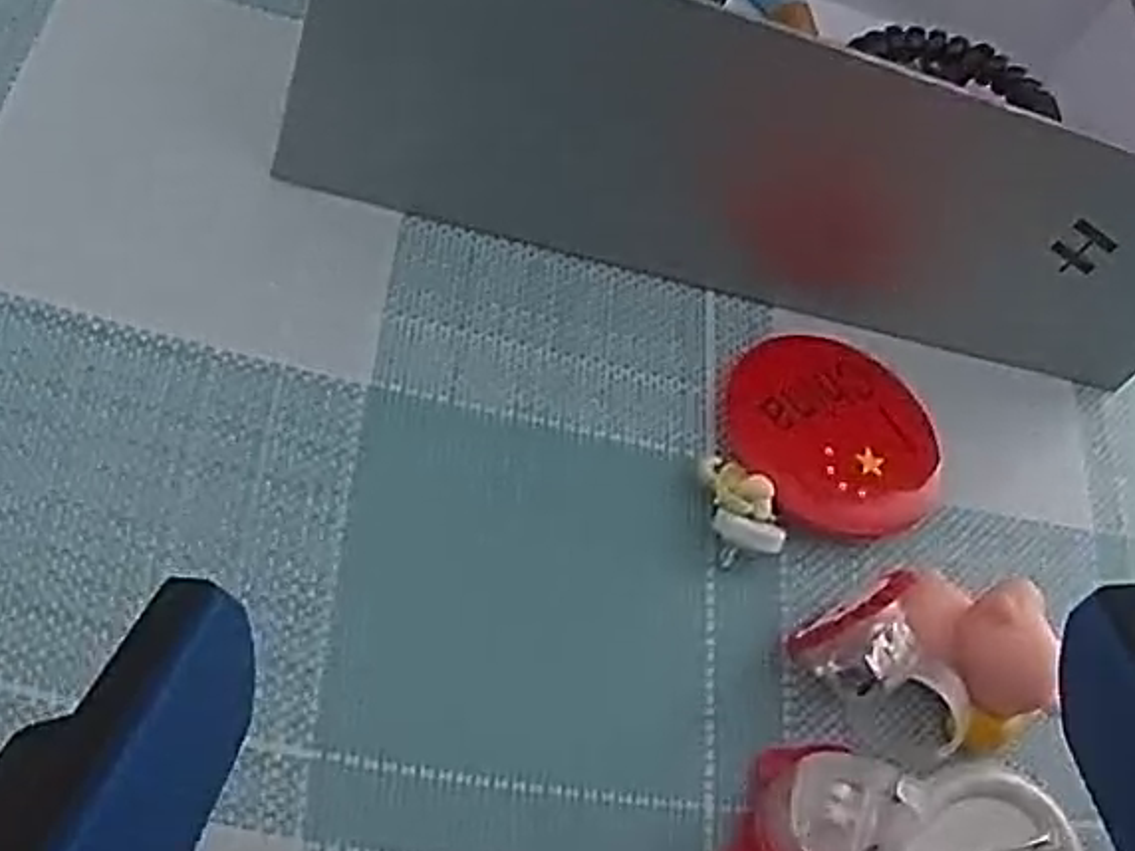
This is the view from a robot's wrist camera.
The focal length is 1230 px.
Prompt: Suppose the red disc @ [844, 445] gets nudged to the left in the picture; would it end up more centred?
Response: yes

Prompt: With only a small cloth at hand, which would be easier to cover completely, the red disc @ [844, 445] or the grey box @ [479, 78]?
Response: the red disc

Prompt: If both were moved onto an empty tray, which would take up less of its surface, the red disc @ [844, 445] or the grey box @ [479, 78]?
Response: the red disc

